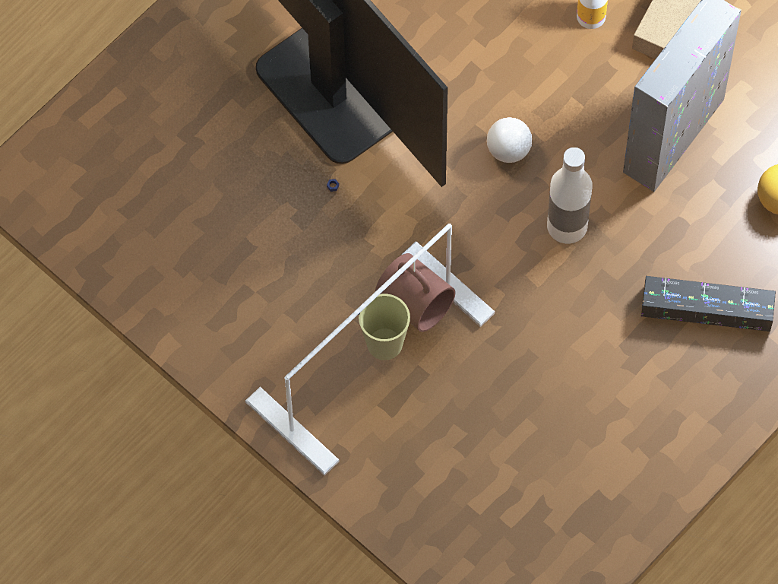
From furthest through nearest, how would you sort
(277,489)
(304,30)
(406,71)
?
(277,489) → (304,30) → (406,71)

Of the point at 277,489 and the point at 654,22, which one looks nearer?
the point at 654,22

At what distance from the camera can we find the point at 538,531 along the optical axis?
182.63 inches

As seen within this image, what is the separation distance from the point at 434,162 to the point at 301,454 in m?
0.461

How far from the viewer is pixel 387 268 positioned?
15.301 ft

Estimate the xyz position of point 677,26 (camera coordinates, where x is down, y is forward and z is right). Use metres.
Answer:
(-0.397, 4.904, 0.431)

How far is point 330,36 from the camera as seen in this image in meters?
4.685

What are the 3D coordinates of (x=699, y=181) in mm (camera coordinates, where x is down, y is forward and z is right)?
(-163, 4853, 459)

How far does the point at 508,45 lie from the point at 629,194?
0.995ft

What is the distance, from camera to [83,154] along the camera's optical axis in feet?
16.003

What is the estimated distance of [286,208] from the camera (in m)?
4.840

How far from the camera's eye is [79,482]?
5635mm

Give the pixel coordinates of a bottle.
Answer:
(570,199)

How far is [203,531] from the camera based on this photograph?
5598 millimetres

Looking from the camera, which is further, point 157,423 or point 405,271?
point 157,423

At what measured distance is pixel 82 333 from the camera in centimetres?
574.5

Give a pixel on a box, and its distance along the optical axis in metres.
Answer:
(708, 303), 4.732 metres

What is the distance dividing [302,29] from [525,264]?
0.506 meters

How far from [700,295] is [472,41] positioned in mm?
544
